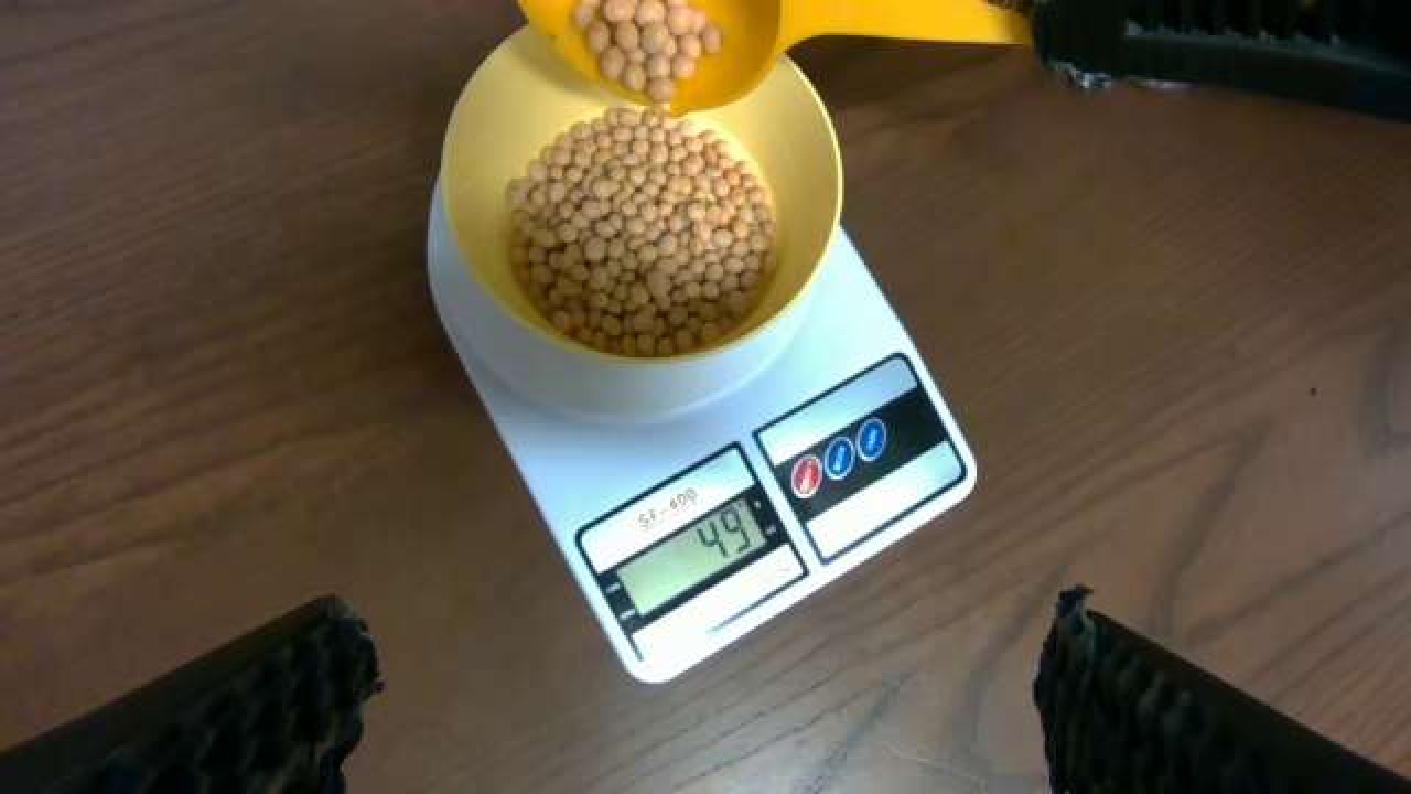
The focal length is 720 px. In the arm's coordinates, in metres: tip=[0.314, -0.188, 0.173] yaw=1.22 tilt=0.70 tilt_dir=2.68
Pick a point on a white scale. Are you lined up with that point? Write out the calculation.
White scale: at (885, 442)
Spot straight below the gripper: (662, 602)
Offset right in the picture ≈ 0.082 m
Offset up in the picture ≈ 0.059 m
Picture right, in the arm's axes = (cos(yaw), sin(yaw)) = (cos(1.22), sin(1.22)) = (0.344, 0.939)
Picture up, in the arm's axes = (-sin(yaw), cos(yaw)) = (-0.939, 0.344)
Move = offset right × picture right + offset up × picture up = 0.082 × (0.344, 0.939) + 0.059 × (-0.939, 0.344) = (-0.027, 0.097) m
Target = tip + move = (0.314, -0.188) + (-0.027, 0.097) = (0.287, -0.091) m
Length of the move = √((-0.027)² + 0.097²) = 0.101 m
Lined up (within 0.02 m)? 0.101 ≥ 0.02, so no
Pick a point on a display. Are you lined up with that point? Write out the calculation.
Display: at (706, 537)
Spot straight below the gripper: (662, 602)
Offset right in the picture ≈ 0.015 m
Offset up in the picture ≈ 0.023 m
Picture right, in the arm's axes = (cos(yaw), sin(yaw)) = (cos(1.22), sin(1.22)) = (0.344, 0.939)
Picture up, in the arm's axes = (-sin(yaw), cos(yaw)) = (-0.939, 0.344)
Move = offset right × picture right + offset up × picture up = 0.015 × (0.344, 0.939) + 0.023 × (-0.939, 0.344) = (-0.016, 0.022) m
Target = tip + move = (0.314, -0.188) + (-0.016, 0.022) = (0.298, -0.166) m
Length of the move = √((-0.016)² + 0.022²) = 0.027 m
Lined up (within 0.02 m)? 0.027 ≥ 0.02, so no
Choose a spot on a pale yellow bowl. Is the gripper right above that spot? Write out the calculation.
Pale yellow bowl: at (477, 133)
Spot straight below the gripper: (662, 602)
Offset right in the picture ≈ -0.061 m
Offset up in the picture ≈ 0.138 m
Picture right, in the arm's axes = (cos(yaw), sin(yaw)) = (cos(1.22), sin(1.22)) = (0.344, 0.939)
Picture up, in the arm's axes = (-sin(yaw), cos(yaw)) = (-0.939, 0.344)
Move = offset right × picture right + offset up × picture up = -0.061 × (0.344, 0.939) + 0.138 × (-0.939, 0.344) = (-0.151, -0.010) m
Target = tip + move = (0.314, -0.188) + (-0.151, -0.010) = (0.163, -0.198) m
Length of the move = √((-0.151)² + (-0.010)²) = 0.151 m
Lined up (within 0.02 m)? 0.151 ≥ 0.02, so no
